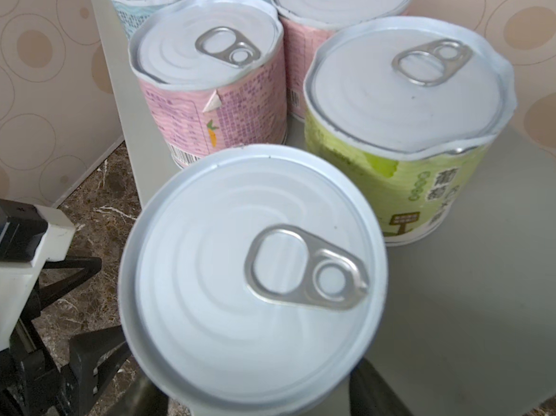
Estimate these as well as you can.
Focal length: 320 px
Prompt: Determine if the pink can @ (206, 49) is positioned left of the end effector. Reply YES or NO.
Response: YES

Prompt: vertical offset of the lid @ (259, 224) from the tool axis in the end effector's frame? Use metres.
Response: 0.04 m up

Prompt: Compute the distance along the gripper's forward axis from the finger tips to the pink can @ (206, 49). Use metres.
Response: Roughly 0.10 m

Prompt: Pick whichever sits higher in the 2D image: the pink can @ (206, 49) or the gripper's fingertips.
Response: The pink can @ (206, 49)

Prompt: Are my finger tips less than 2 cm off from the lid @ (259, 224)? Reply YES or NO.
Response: NO

